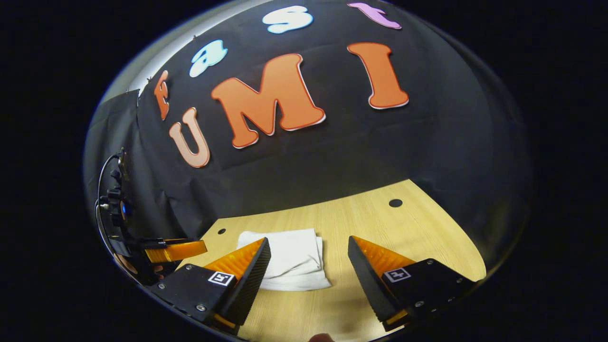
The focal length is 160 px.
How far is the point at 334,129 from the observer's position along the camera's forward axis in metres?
0.48

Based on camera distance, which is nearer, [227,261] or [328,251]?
[227,261]

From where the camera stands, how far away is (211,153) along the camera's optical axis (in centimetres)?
57.8

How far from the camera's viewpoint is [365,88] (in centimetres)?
38.9

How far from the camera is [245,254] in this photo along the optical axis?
0.11 meters

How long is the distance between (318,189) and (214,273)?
1.906 feet

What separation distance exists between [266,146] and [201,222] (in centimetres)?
75.1

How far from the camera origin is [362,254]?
4.09 inches

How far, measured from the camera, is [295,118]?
47.0 cm

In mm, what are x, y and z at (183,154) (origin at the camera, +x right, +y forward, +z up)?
(-627, 594, 121)

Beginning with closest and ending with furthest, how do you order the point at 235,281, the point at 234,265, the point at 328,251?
the point at 235,281
the point at 234,265
the point at 328,251

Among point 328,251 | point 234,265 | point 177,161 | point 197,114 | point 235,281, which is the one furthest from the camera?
point 177,161

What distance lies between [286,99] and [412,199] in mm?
594

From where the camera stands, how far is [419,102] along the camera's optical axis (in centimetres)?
37.5

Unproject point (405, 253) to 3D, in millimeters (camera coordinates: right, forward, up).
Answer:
(260, 277, -232)

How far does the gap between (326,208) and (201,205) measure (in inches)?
29.49

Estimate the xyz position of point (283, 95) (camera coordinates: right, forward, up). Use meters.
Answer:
(-0.069, 0.428, 0.290)

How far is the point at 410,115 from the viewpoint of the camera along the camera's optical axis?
0.41 meters

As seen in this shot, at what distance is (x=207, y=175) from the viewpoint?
654 millimetres

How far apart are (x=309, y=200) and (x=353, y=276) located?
0.43 m

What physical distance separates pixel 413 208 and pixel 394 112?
379mm

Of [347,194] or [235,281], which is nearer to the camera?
[235,281]

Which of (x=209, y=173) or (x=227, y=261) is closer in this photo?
(x=227, y=261)
